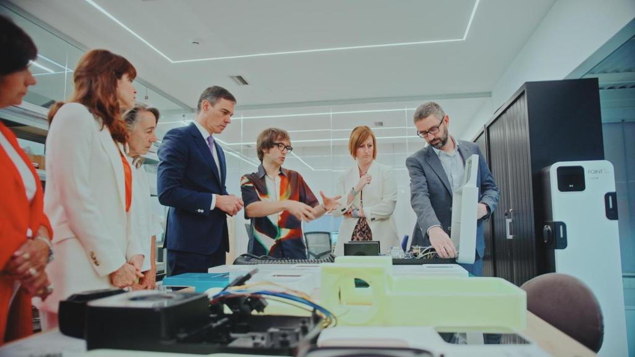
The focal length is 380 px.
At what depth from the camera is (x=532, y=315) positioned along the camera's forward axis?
1.01 meters

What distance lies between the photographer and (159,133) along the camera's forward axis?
5301mm

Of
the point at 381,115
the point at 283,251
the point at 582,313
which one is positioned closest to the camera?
the point at 582,313

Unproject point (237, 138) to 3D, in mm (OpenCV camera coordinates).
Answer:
(-1439, -722, 6812)

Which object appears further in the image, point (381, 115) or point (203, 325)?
point (381, 115)

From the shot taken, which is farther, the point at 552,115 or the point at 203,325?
the point at 552,115

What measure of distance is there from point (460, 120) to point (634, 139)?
2.60 m

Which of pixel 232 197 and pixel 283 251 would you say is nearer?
pixel 232 197

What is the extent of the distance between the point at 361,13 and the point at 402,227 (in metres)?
3.47

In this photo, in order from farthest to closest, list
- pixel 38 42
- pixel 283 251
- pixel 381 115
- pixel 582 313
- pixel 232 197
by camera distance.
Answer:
pixel 381 115, pixel 38 42, pixel 283 251, pixel 232 197, pixel 582 313

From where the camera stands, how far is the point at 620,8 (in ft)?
7.62

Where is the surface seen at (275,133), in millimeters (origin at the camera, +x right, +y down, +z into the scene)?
(-272, -292, 2449)

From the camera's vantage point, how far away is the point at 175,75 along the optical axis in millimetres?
4738

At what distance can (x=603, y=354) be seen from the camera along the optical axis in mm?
2365

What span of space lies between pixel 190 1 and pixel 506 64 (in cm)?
353

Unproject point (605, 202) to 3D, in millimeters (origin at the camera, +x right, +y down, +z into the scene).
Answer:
(1852, 158, 2426)

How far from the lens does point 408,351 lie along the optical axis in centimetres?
57

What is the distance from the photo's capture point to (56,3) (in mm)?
3170

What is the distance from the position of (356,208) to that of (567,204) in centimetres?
141

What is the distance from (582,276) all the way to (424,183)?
1263 mm

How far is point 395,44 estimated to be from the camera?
396cm

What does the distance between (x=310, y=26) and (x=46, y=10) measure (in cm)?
232

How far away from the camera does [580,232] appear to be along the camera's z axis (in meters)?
2.46
